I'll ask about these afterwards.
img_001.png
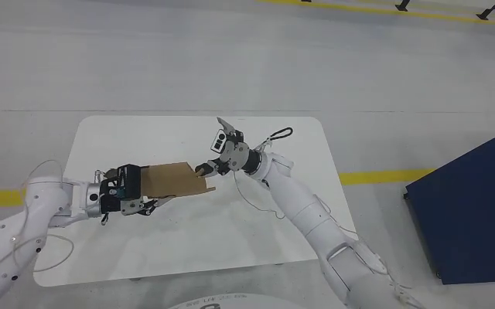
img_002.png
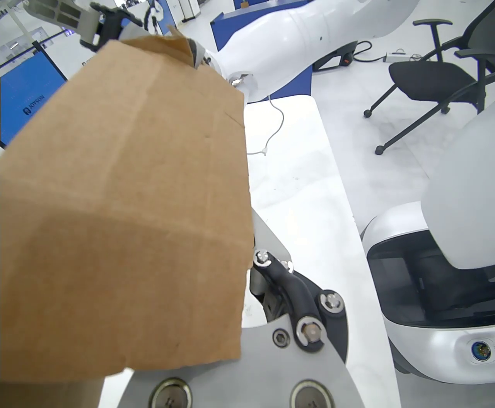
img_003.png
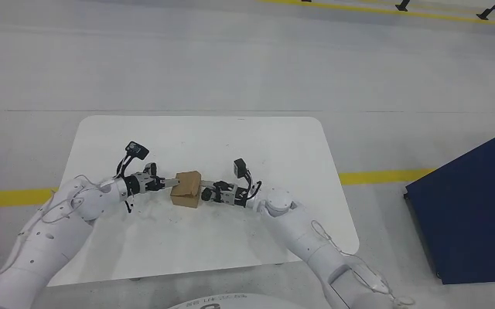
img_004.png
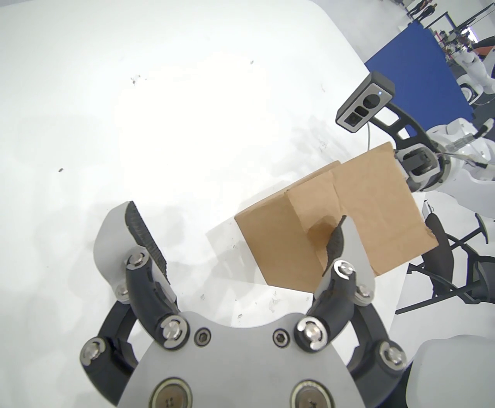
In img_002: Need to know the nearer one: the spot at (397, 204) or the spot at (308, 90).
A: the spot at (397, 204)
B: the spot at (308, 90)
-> A
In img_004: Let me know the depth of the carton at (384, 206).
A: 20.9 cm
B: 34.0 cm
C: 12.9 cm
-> C
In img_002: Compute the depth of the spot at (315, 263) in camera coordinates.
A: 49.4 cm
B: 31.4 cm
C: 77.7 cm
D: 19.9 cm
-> B
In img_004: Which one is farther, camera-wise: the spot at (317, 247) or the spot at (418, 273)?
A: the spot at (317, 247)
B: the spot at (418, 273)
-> B
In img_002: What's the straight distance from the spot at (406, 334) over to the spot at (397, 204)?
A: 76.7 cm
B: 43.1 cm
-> A
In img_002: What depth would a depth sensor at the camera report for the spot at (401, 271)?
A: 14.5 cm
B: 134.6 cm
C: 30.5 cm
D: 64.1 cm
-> D
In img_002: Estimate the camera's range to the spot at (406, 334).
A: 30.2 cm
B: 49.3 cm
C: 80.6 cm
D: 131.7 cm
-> B
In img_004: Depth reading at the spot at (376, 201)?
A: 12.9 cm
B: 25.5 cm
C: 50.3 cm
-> A
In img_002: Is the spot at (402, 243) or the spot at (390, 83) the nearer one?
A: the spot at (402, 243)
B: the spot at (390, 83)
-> A
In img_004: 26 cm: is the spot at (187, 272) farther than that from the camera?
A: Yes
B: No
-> B
